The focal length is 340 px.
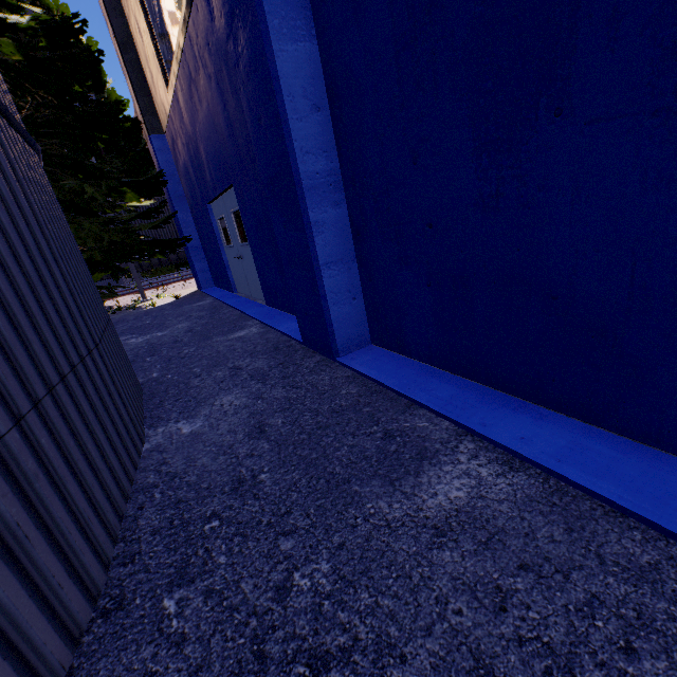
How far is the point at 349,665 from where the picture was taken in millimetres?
1261

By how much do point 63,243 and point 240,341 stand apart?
2.78 metres

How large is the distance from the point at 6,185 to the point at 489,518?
11.3ft

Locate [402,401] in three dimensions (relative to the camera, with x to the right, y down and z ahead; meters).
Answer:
(0.54, 0.53, 2.86)

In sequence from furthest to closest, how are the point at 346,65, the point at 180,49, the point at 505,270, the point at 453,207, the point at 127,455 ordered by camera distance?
the point at 180,49, the point at 346,65, the point at 127,455, the point at 453,207, the point at 505,270

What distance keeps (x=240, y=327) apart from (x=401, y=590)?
5425 millimetres

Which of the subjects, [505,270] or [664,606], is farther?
[505,270]

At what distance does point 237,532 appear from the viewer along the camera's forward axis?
6.34 ft

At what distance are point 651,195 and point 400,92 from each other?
179cm

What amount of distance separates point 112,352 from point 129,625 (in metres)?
2.37

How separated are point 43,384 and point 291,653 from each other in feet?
5.88

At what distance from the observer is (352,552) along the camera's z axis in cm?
168

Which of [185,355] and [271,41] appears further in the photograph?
[185,355]

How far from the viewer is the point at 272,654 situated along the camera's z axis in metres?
1.34

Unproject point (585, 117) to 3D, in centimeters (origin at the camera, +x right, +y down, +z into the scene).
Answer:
(118, -105, 162)

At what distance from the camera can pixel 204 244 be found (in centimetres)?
1145

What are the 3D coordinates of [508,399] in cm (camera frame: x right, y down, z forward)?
(126, 45, 252)

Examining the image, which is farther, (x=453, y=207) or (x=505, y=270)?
(x=453, y=207)

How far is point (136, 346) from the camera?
21.4 ft

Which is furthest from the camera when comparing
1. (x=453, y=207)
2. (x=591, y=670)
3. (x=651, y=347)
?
(x=453, y=207)

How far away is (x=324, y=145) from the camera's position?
331 centimetres

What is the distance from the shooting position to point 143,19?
827cm

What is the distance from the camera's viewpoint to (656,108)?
4.62ft
